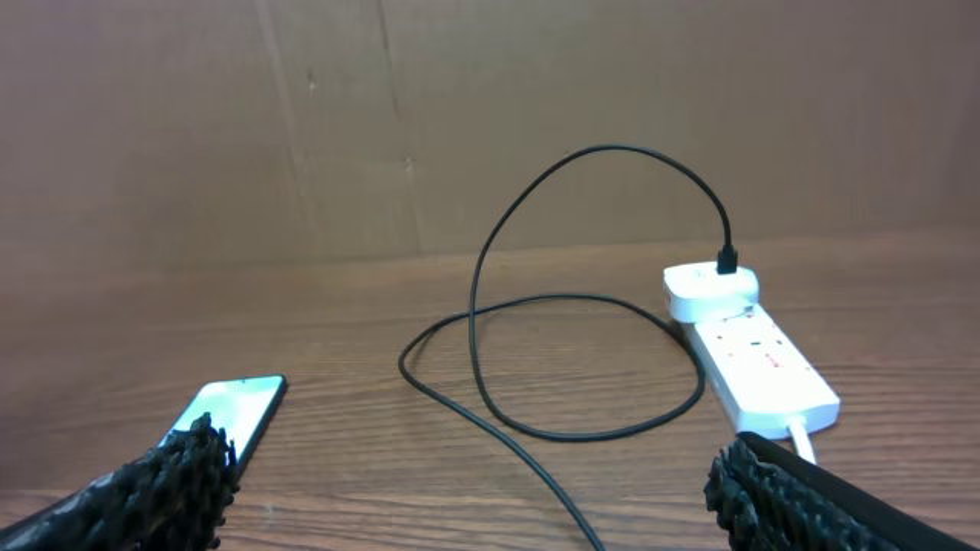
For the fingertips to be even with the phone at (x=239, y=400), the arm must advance 0.250m.
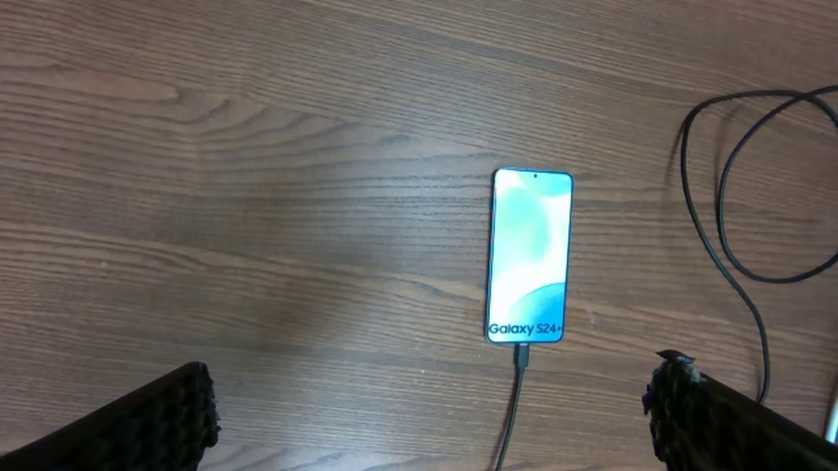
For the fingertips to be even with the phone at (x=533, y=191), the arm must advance 0.289m.
